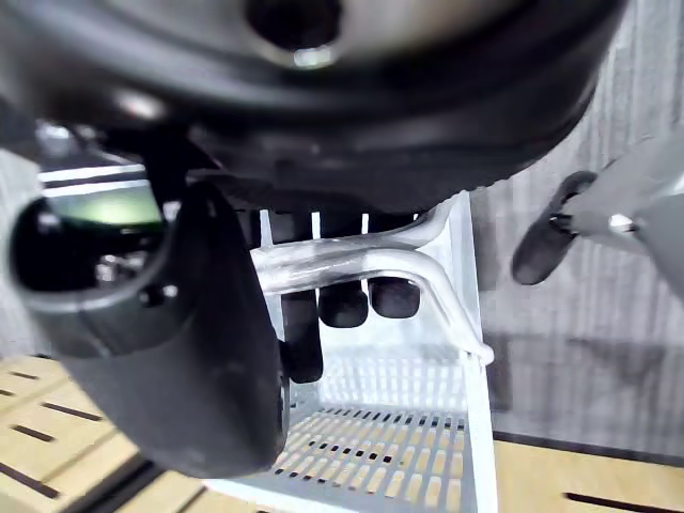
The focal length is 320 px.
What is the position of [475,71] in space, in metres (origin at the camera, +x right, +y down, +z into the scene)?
(0.019, -0.028, 0.048)

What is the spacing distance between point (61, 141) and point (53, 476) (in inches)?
29.86

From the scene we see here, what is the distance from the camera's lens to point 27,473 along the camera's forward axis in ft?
1.735

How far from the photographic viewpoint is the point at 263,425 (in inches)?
3.22

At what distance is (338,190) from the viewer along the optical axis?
6.6cm

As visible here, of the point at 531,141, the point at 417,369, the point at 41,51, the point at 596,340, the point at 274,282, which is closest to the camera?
the point at 41,51

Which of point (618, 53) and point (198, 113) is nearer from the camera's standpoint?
point (198, 113)

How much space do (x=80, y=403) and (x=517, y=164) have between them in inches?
38.82

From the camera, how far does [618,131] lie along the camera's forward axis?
1.650ft

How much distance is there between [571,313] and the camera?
1.916ft

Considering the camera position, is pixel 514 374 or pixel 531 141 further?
pixel 514 374

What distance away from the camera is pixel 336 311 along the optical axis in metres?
0.111

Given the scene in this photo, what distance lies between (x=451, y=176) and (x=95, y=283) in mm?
67

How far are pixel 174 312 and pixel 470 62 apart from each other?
6.0 cm

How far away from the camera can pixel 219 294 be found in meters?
0.060

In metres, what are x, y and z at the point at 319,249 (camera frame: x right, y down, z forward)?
(-0.009, -0.004, 0.096)

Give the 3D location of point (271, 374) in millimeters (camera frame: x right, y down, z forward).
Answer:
(-19, 28, 81)

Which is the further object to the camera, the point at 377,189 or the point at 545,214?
the point at 545,214

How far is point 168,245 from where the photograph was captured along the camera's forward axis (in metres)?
0.052

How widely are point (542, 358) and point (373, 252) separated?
64.4 centimetres

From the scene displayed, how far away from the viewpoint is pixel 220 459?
7.8cm

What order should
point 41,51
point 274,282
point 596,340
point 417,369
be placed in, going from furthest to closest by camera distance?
point 596,340
point 417,369
point 274,282
point 41,51
